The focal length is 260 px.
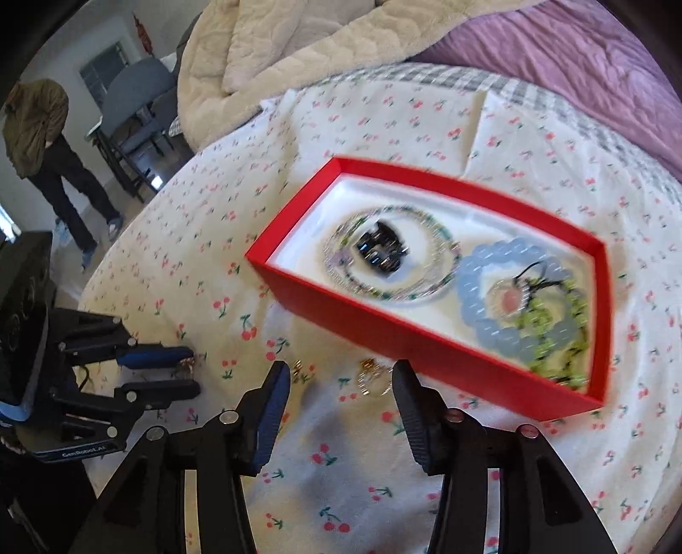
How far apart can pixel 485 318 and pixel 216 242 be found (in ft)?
0.73

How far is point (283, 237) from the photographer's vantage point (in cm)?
14.1

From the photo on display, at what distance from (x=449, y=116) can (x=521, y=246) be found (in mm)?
198

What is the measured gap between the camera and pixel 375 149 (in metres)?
0.23

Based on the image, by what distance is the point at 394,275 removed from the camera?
12.5cm

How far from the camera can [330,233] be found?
5.80 inches

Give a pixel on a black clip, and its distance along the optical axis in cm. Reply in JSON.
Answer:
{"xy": [381, 252], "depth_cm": 12.1}

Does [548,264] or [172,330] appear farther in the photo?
[172,330]

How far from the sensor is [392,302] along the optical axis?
0.12 metres

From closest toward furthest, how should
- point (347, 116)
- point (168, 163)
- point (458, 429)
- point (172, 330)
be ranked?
point (458, 429) → point (172, 330) → point (347, 116) → point (168, 163)

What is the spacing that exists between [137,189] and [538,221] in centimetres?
217.4

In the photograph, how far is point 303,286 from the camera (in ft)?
0.36

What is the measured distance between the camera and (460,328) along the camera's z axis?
105mm

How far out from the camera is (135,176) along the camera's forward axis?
1385 mm

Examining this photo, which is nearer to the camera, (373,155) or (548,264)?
(548,264)

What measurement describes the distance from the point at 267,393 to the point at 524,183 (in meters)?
0.25

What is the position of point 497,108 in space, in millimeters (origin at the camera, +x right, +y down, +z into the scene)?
(166, -204, 187)

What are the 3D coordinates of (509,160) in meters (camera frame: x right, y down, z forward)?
(0.159, -0.132, 0.186)

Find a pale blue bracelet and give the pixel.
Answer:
[502,294]

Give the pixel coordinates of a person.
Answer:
[47, 141]
